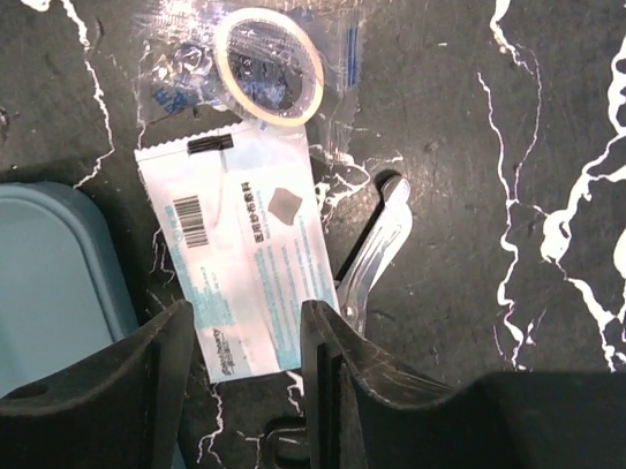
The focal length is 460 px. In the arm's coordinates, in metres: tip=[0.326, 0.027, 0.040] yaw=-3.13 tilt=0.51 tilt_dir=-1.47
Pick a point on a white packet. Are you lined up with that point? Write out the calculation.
White packet: pixel (232, 199)
Spot straight below the gripper: (250, 277)
Gap right in the picture ~ -0.007 m
Gap up in the picture ~ 0.030 m
Picture right, in the arm's axes = (cos(yaw), sin(yaw)) = (cos(-3.13), sin(-3.13)) = (-1.000, -0.012)
Picture up, in the arm's axes = (-sin(yaw), cos(yaw)) = (0.012, -1.000)
Move = gap right * picture right + gap up * picture up = -0.007 * (-1.000, -0.012) + 0.030 * (0.012, -1.000) = (0.007, -0.030) m
Target = tip + move = (0.326, 0.027) + (0.007, -0.030) = (0.333, -0.003) m
Length of the move = sqrt(0.007**2 + (-0.030)**2) = 0.031 m
Lined up (within 0.02 m)? 0.031 >= 0.02, so no
